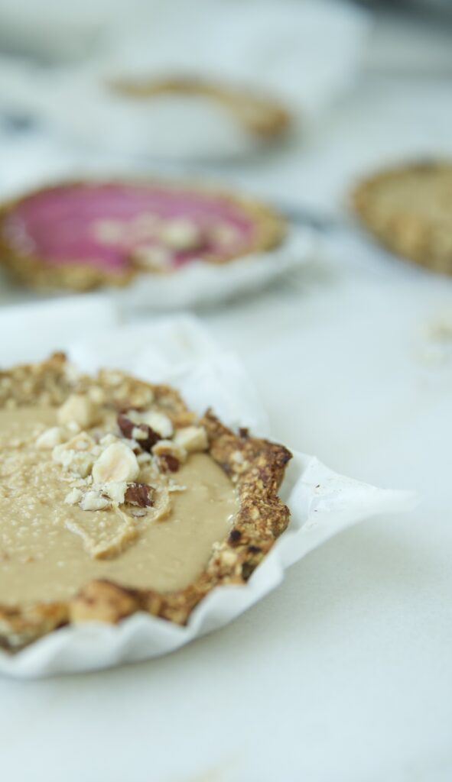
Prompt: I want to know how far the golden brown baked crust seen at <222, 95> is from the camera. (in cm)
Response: 72.8

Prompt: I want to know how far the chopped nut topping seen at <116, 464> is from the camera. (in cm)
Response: 39.8

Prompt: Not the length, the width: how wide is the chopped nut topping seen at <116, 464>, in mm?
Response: 13

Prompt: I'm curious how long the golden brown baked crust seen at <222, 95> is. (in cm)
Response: 9.3

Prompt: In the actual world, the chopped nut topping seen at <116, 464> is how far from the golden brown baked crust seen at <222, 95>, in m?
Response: 0.374

